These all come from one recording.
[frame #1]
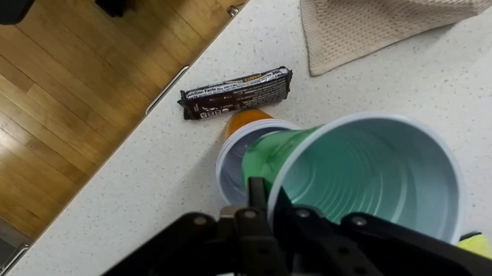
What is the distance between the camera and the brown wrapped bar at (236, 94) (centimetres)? 37.3
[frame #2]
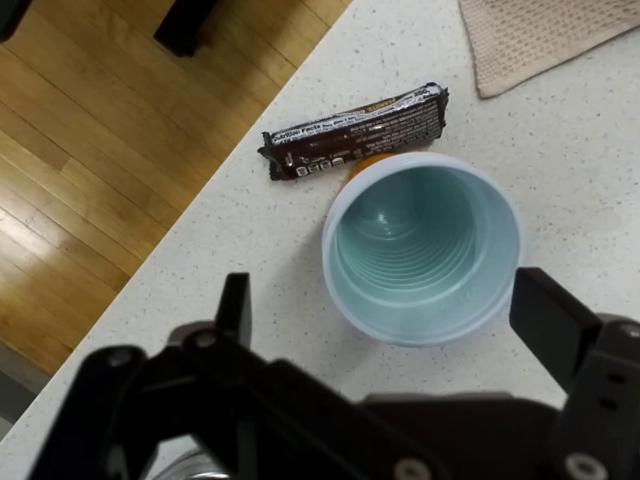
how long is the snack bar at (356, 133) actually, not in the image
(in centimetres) 12.2
